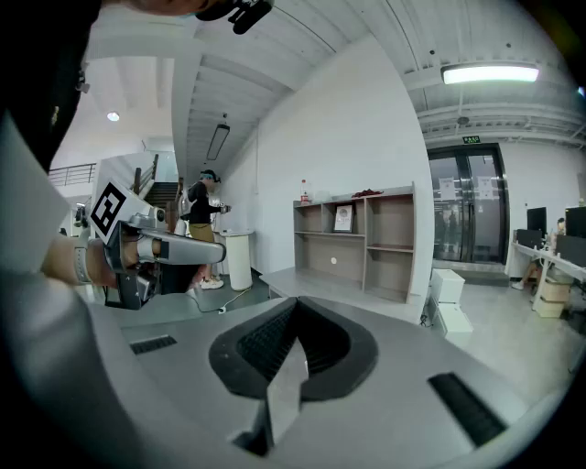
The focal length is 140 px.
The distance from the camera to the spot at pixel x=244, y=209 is 2.39 m.
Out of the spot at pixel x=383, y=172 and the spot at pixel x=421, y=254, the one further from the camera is the spot at pixel x=383, y=172.
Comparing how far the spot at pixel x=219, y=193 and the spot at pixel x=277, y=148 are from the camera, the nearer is the spot at pixel x=277, y=148.
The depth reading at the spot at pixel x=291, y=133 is 1.34 m.
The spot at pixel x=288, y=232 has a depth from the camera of 1.46 m.
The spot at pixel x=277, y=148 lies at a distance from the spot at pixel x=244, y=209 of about 1.25 m.
